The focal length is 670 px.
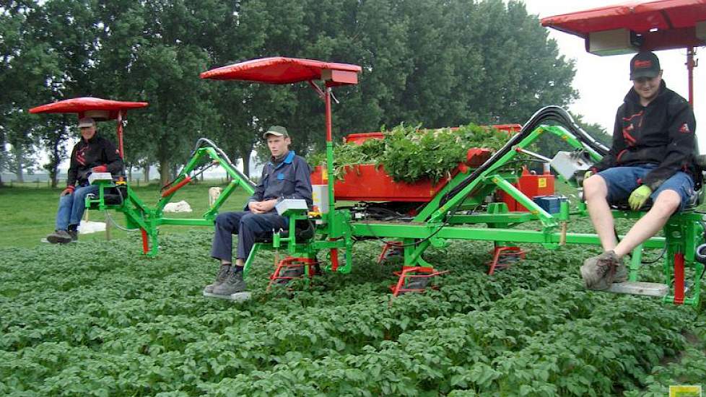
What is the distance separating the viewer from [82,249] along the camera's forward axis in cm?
1150

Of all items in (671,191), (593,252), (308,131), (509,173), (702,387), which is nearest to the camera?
(702,387)

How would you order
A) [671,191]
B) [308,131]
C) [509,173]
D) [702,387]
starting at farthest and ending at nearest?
[308,131] > [509,173] > [671,191] > [702,387]

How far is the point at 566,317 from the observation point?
640 cm

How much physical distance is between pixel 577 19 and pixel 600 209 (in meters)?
1.48

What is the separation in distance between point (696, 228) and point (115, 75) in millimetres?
28732

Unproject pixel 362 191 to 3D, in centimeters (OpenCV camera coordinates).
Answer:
(11, -8, 805)

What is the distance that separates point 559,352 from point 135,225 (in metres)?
7.19

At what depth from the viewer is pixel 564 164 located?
577cm

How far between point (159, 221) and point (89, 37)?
74.1 ft

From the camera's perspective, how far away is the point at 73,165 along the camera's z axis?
9.55 metres

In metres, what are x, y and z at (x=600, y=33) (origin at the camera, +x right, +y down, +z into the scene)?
(2.04, -1.35, 5.51)

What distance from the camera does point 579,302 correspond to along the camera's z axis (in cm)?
649

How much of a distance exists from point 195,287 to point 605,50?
490cm

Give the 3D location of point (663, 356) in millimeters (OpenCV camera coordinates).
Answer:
(2440, 1241, 5281)

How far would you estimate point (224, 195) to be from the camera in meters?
9.22

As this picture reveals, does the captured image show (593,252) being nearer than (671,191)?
No

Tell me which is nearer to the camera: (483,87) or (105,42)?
(105,42)

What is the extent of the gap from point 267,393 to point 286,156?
3.89 m

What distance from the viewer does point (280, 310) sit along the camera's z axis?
6.49 meters

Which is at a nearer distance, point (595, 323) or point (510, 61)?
point (595, 323)

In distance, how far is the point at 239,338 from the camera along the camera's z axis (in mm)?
5250

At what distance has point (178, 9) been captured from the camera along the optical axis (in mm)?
30906
